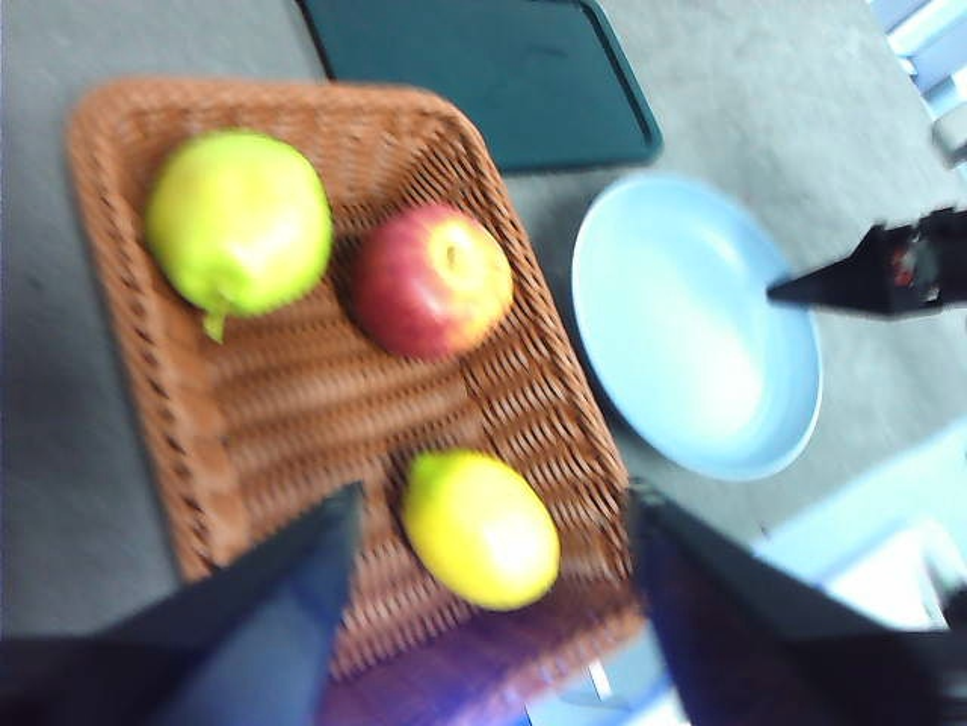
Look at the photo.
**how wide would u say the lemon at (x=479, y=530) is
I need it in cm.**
Approximately 8.1 centimetres.

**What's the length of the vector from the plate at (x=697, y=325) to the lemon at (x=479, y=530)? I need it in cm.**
Approximately 28.4 centimetres.

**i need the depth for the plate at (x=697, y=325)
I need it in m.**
Approximately 0.503 metres.

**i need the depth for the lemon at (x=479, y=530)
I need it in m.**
Approximately 0.285 metres.

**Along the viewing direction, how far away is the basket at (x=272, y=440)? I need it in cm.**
Approximately 31.2 centimetres.

